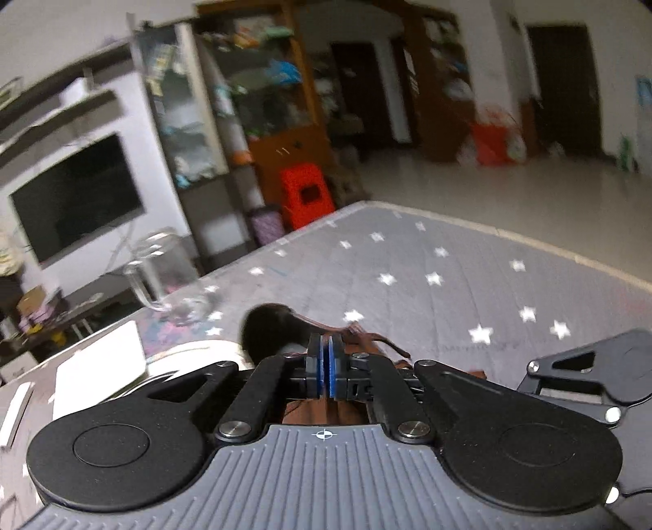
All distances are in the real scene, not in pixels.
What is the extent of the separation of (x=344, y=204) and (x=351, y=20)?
3228 mm

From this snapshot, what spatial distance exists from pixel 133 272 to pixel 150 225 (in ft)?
6.318

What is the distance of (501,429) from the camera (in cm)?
5.3

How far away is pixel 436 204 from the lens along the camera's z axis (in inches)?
92.75

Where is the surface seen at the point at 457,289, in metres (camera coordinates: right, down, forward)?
(0.172, 0.027, 0.365)

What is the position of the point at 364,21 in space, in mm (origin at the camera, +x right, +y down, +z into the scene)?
(596, -3676, 3407)

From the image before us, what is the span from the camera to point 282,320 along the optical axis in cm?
27.9

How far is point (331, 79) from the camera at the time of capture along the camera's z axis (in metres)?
3.878

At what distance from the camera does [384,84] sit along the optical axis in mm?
4190

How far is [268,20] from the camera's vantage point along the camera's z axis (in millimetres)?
2019

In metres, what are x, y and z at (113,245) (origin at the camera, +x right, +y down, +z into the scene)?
(-1.589, -0.171, 1.894)

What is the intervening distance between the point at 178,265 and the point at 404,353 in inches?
12.94

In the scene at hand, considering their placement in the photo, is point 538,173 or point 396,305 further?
point 538,173

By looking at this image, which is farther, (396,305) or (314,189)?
(314,189)

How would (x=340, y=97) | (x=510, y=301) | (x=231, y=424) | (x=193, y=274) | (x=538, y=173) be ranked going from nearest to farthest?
(x=231, y=424), (x=510, y=301), (x=193, y=274), (x=538, y=173), (x=340, y=97)

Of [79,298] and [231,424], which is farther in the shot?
[79,298]

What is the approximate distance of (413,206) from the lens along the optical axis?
2.405 m

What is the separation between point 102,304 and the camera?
153.4 centimetres

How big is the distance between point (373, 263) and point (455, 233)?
0.533 ft

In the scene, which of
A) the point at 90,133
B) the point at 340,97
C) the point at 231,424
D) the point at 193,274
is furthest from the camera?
the point at 340,97

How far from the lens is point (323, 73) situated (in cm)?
380.9

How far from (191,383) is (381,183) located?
3.283m

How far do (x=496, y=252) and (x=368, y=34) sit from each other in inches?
191.97
